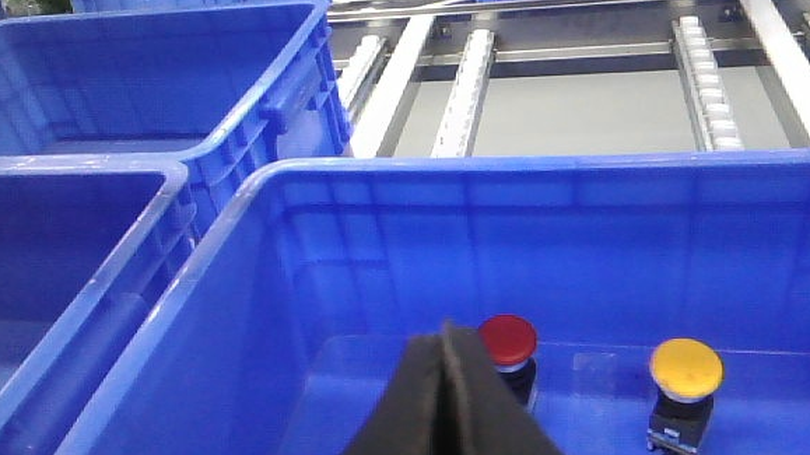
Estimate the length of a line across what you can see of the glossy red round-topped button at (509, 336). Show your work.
Physical size ~ 3.3 cm
Edge pixels: (499, 315), (521, 360)
Apparent size = sqrt((521 - 499)**2 + (360 - 315)**2) = 50 px
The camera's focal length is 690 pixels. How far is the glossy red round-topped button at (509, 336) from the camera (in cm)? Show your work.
Depth = focal length * physical size / apparent size = 690 * 3.3 / 50 = 45.5 cm
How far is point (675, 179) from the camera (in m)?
0.414
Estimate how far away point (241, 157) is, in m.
0.548
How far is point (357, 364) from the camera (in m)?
0.523
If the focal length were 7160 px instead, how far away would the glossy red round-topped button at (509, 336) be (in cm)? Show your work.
Depth = focal length * physical size / apparent size = 7160 * 3.3 / 50 = 472.6 cm
